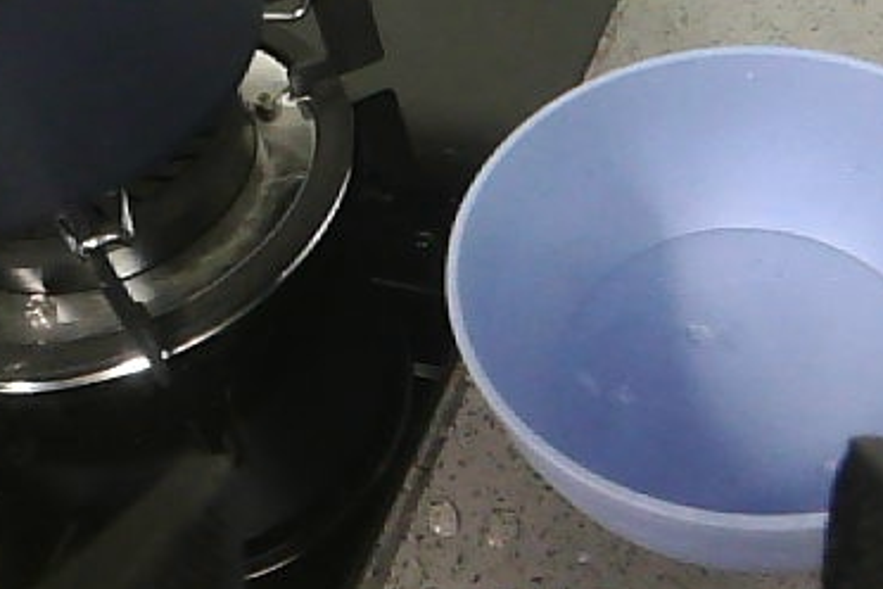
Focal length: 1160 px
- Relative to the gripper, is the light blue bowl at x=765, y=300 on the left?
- no
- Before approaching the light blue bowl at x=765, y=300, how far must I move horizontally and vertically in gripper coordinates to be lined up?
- 6.9 cm right and 7.5 cm down
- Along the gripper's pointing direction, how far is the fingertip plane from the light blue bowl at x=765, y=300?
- about 21.6 cm
